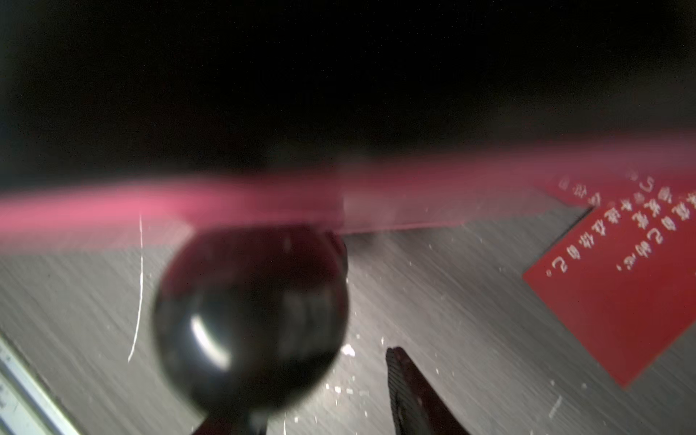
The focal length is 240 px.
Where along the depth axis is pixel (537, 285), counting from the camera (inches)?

7.0 inches.

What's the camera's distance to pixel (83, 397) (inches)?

7.8 inches.

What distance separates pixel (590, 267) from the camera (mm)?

176 millimetres.

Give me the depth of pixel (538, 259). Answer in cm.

17.9 centimetres.

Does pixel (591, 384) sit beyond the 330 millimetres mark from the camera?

No.

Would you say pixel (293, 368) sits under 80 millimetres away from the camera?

Yes.

